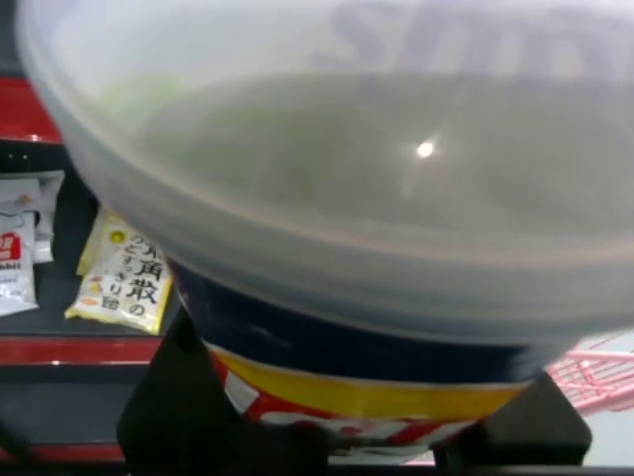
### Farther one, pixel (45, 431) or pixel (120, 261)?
Pixel (45, 431)

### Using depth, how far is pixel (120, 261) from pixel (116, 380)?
17.0 in

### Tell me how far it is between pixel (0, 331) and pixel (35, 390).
16.1 in

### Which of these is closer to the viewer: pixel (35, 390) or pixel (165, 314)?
Pixel (165, 314)

